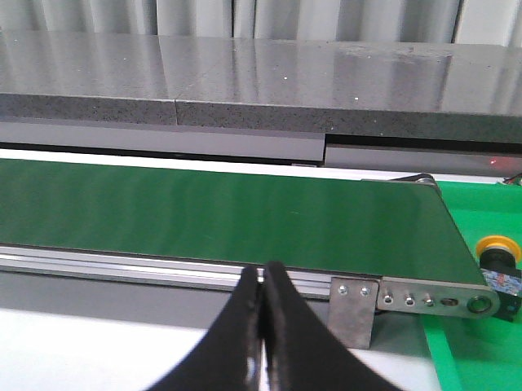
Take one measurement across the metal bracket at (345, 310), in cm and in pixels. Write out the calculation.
True size ≈ 3.3 cm
Endpoints: (328, 308), (372, 315)
Apparent size = √((372 − 328)² + (315 − 308)²) = 45 px
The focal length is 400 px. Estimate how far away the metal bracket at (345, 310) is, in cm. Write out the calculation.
Distance = focal length × true size / apparent size = 400 × 3.3 / 45 = 29.3 cm
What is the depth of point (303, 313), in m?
0.085
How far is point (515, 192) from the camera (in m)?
0.476
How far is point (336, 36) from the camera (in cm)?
110.4
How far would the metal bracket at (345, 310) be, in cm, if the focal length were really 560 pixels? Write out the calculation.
Distance = focal length × true size / apparent size = 560 × 3.3 / 45 = 41.1 cm
